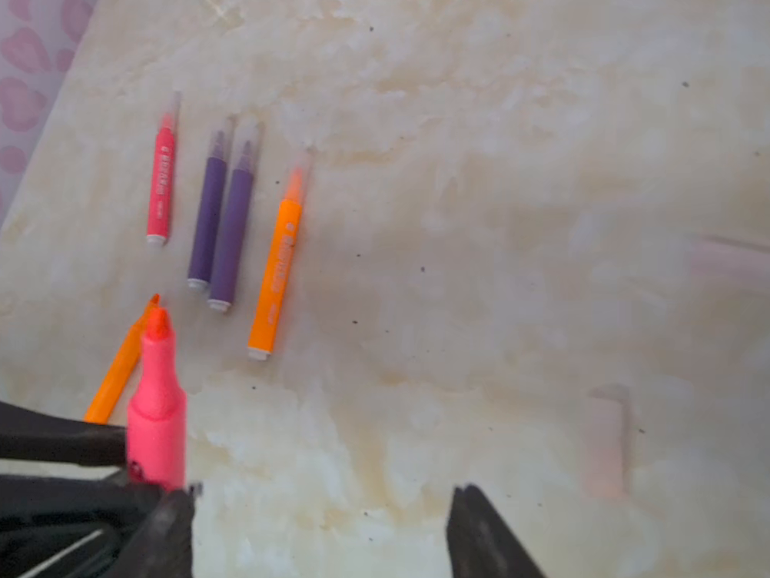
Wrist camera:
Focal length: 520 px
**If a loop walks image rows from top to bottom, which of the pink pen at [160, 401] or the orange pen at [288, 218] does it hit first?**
the orange pen

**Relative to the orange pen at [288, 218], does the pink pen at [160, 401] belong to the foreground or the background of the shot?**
the foreground

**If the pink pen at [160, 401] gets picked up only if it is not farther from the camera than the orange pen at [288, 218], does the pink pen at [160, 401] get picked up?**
yes

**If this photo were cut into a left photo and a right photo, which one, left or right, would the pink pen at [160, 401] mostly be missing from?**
right

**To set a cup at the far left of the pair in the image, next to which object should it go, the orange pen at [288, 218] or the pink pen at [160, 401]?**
the pink pen

